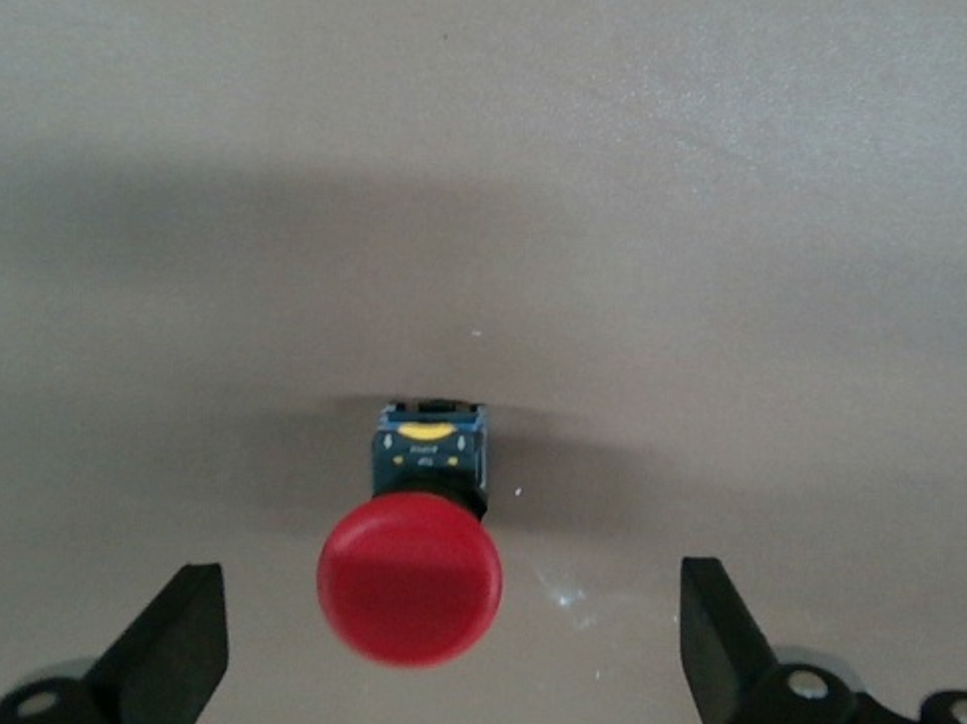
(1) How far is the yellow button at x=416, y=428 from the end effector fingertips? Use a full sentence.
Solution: The gap between the jaw tips and the yellow button at x=416, y=428 is about 4 centimetres.
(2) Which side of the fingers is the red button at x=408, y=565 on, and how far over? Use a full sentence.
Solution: To line the gripper up with the red button at x=408, y=565, it needs to move 1 centimetre to the left.
